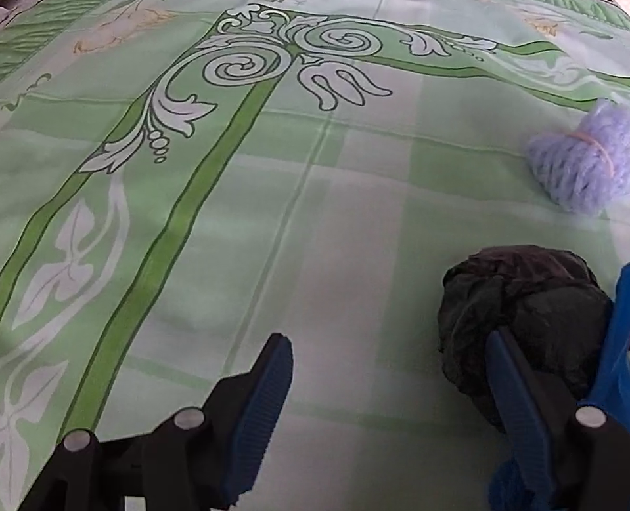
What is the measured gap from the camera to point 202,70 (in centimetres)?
28.2

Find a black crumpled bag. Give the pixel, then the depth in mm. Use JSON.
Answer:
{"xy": [519, 311], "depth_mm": 111}

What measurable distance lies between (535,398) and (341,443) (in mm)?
80

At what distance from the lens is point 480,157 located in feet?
0.736

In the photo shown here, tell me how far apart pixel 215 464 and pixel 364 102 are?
23.8cm

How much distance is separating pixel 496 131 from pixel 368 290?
0.150 meters

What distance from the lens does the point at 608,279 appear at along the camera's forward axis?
16.9cm

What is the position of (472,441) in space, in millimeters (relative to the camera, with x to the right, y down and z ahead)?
(57, 72, 133)

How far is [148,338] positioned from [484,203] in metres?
0.180

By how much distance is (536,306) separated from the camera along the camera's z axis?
0.109m

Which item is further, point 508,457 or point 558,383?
point 508,457

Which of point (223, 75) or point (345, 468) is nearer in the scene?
point (345, 468)

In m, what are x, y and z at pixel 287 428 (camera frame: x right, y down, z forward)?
(-0.012, 0.063, 0.140)

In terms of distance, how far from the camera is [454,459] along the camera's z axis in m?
0.130

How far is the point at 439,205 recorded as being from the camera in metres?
0.201

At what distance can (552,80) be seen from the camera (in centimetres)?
27.8

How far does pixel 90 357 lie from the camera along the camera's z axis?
153 millimetres

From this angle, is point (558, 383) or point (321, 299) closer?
point (558, 383)
